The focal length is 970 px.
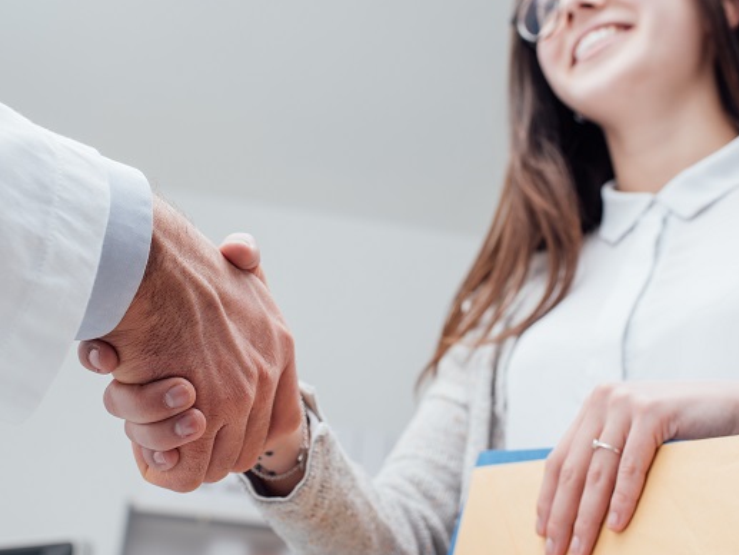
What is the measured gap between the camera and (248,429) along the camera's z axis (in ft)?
2.37

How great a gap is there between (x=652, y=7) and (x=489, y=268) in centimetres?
35

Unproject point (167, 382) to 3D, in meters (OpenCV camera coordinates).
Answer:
(-0.13, 0.07, 0.61)

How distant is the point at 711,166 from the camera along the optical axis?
3.38 feet

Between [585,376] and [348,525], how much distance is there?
0.87 feet

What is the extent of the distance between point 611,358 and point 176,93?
2.27 meters

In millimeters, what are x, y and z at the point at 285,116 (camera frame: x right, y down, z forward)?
(-259, -494, 3002)

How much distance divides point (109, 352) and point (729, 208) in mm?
679

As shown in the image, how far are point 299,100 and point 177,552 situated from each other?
1358mm

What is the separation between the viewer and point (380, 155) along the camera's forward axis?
10.3 feet

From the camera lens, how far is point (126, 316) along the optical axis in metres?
0.57

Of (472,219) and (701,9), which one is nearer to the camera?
(701,9)

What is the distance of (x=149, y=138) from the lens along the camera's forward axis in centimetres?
315

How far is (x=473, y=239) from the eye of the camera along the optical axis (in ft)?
11.7

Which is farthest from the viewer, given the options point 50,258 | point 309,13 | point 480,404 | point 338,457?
point 309,13

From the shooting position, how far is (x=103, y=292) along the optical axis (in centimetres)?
55

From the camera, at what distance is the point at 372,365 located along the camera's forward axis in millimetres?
3320

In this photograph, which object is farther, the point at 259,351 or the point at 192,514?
the point at 192,514

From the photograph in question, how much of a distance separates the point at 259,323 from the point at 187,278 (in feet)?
0.33

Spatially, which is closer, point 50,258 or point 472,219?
point 50,258

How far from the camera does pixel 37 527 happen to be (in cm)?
304

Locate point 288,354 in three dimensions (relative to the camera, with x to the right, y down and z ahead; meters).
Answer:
(-0.06, 0.06, 0.74)

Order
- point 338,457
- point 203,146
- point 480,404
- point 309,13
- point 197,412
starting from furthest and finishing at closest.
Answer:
point 203,146 > point 309,13 > point 480,404 > point 338,457 > point 197,412
